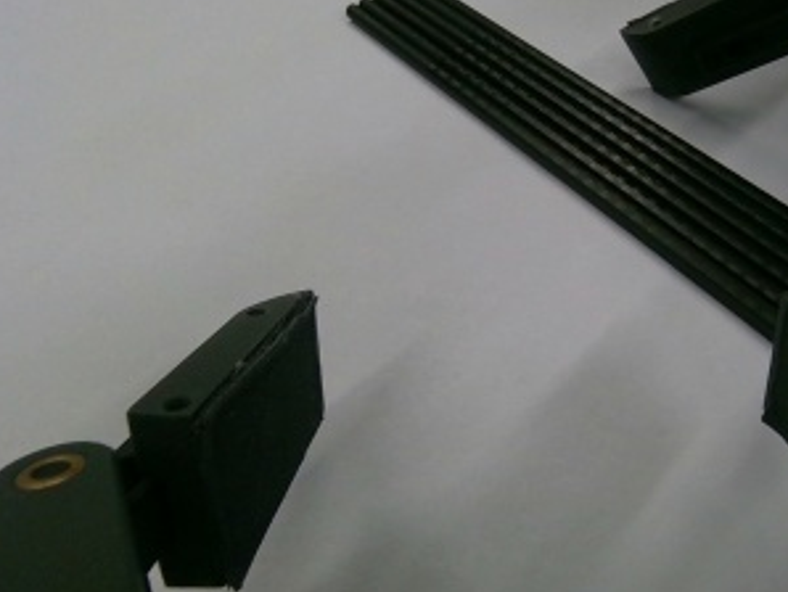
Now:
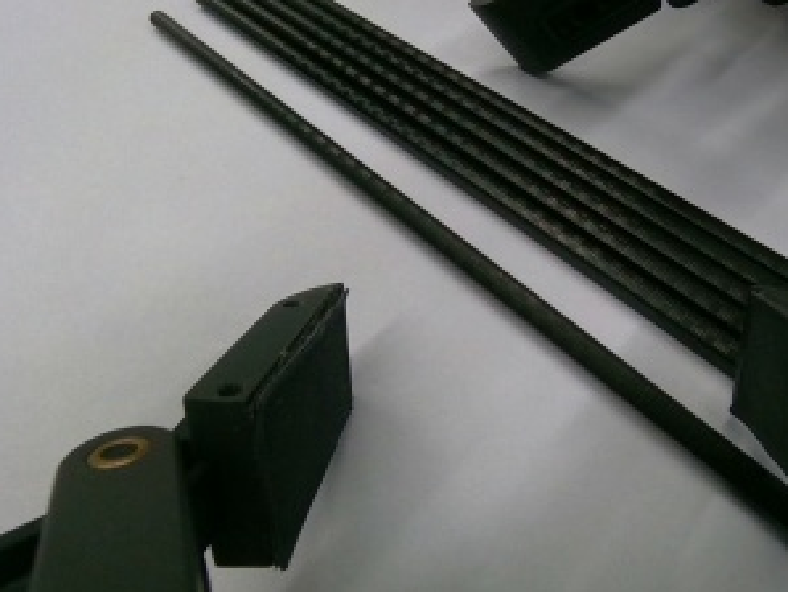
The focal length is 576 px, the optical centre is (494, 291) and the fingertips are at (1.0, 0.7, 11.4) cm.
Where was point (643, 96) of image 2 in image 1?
[764, 122]
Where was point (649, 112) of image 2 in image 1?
[769, 136]
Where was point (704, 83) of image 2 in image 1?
out of view
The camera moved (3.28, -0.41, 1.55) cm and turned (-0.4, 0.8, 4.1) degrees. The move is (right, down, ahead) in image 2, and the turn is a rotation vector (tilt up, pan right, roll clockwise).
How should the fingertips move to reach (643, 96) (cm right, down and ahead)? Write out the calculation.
Same point in image 1: (764, 122)
Lens distortion: small
Without the rotation = (764, 122) rotated by (0.4, -0.8, -4.1) degrees = (742, 100)
Parallax in x = 742 − 643 = 99 px
Pixels from centre = 742 − 494 = 248 px
Depth = (focal length × move right − pixels from centre × move ahead) ÷ parallax = (576 × 3.28 − 248 × 1.55) ÷ 99 = (1889.28 − 384.4) ÷ 99 = 1504.88 ÷ 99 = 15.2 cm
Right of the camera = (x − centre x) × depth ÷ focal length = (643 − 494) × 15.2 ÷ 576 = 3.9 cm
Down from the camera = (y − centre y) × depth ÷ focal length = (96 − 291) × 15.2 ÷ 576 = -5.1 cm
Offset = (right, down, depth) − fingertips = (3.9, -5.1, 15.2) − (1.0, 0.7, 11.4) = (2.9, -5.8, 3.8) cm
Between the fingers? no
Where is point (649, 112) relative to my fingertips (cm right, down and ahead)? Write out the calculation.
Same point in image 1: (769, 136)
Lens distortion: small
Without the rotation = (769, 136) rotated by (0.4, -0.8, -4.1) degrees = (748, 114)
Parallax in x = 748 − 649 = 99 px
Pixels from centre = 748 − 494 = 254 px
Depth = (focal length × move right − pixels from centre × move ahead) ÷ parallax = (576 × 3.28 − 254 × 1.55) ÷ 99 = (1889.28 − 393.7) ÷ 99 = 1495.58 ÷ 99 = 15.1 cm
Right of the camera = (x − centre x) × depth ÷ focal length = (649 − 494) × 15.1 ÷ 576 = 4.1 cm
Down from the camera = (y − centre y) × depth ÷ focal length = (112 − 291) × 15.1 ÷ 576 = -4.7 cm
Offset = (right, down, depth) − fingertips = (4.1, -4.7, 15.1) − (1.0, 0.7, 11.4) = (3.1, -5.4, 3.7) cm
Between the fingers? no
